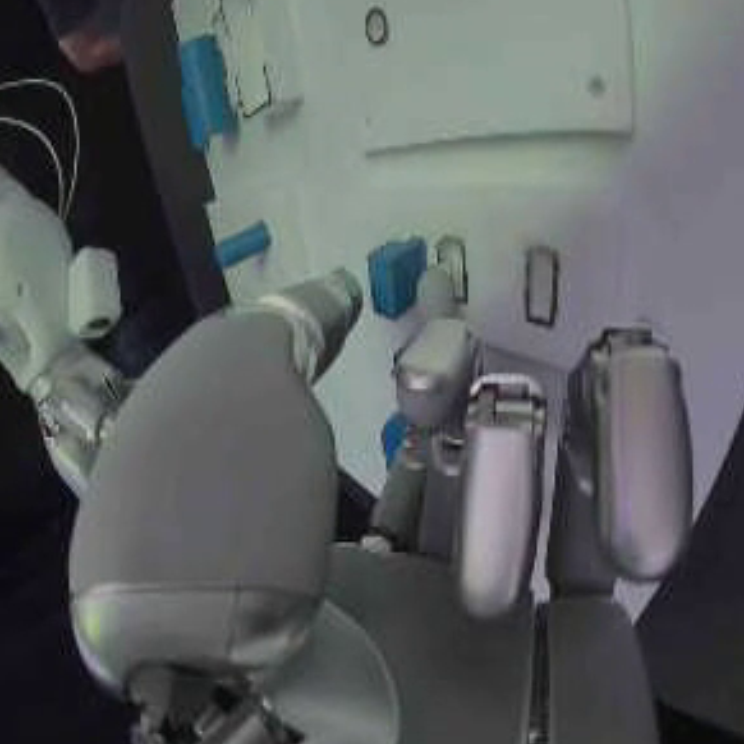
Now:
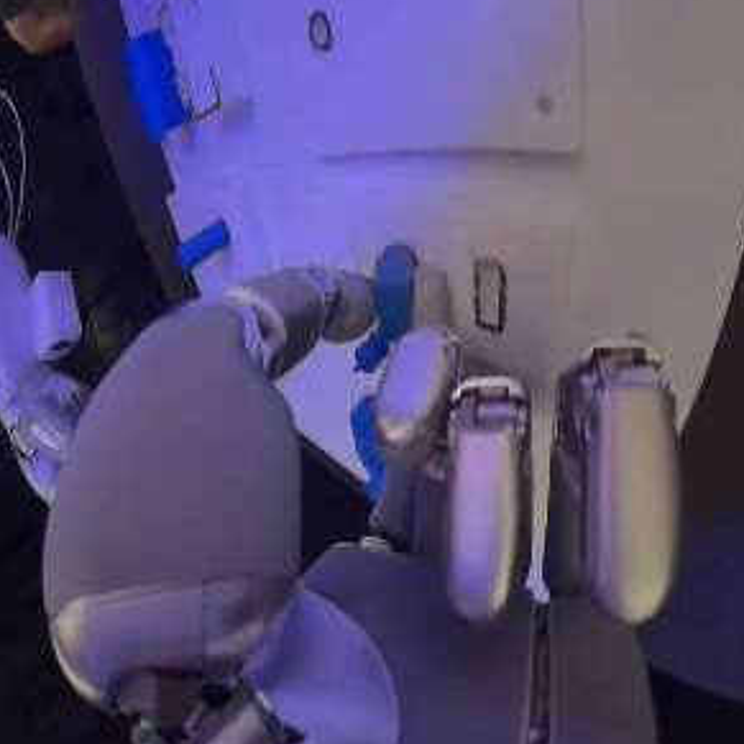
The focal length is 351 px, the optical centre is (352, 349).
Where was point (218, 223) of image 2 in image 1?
[258, 225]
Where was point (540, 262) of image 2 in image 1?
[591, 249]
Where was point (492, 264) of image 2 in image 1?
[545, 253]
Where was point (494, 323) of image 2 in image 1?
[545, 316]
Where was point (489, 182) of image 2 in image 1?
[540, 169]
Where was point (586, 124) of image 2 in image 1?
[634, 106]
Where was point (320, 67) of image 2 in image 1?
[375, 62]
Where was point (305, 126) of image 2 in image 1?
[356, 121]
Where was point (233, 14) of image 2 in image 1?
[290, 13]
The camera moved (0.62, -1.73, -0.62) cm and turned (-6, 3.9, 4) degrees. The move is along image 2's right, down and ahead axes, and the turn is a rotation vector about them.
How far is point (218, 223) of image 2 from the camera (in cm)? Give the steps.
Match in image 1: (258, 225)
Lens distortion: too large to triangulate
Depth ≈ 22.1 cm
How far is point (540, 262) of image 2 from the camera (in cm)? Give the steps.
Match in image 1: (591, 249)
Lens distortion: too large to triangulate
Depth ≈ 9.9 cm
